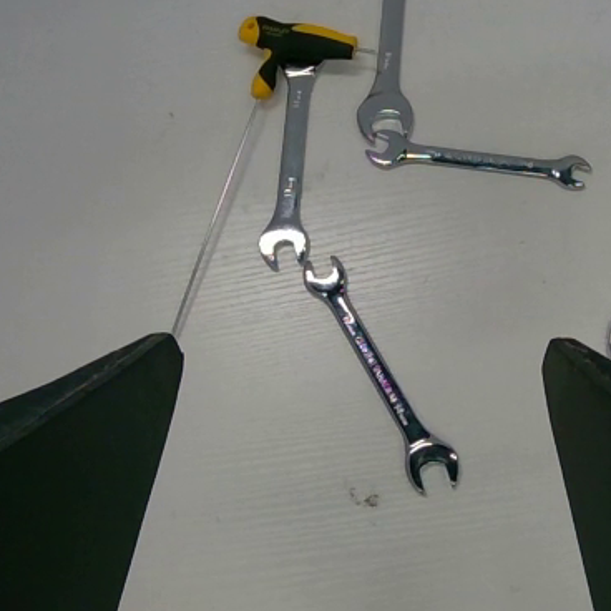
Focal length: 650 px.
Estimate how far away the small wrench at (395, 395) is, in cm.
36.5
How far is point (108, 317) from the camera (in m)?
0.38
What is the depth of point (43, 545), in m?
0.09
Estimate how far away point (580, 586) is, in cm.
33.2
